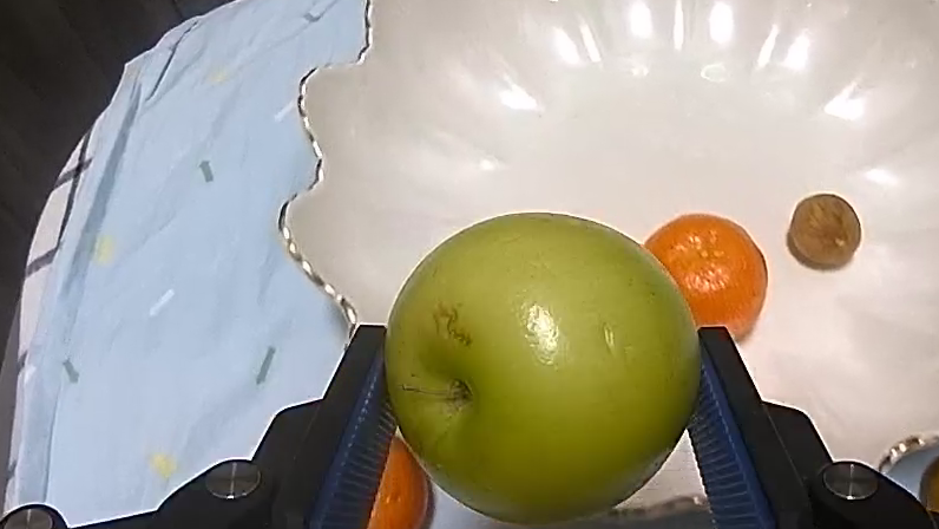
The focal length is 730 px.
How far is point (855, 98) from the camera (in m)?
0.31
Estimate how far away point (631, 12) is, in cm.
34.0
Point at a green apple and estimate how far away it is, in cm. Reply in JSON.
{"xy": [544, 367], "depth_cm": 8.9}
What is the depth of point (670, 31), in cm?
34.0
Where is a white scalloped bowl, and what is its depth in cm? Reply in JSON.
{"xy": [668, 66], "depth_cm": 33.8}
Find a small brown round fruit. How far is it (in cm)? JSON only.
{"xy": [823, 232], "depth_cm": 25.4}
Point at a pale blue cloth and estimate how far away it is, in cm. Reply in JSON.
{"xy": [172, 232], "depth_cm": 30.3}
